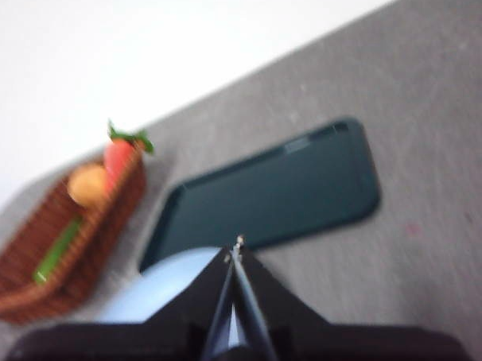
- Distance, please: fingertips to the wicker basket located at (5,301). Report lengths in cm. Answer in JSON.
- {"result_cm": 36.2}
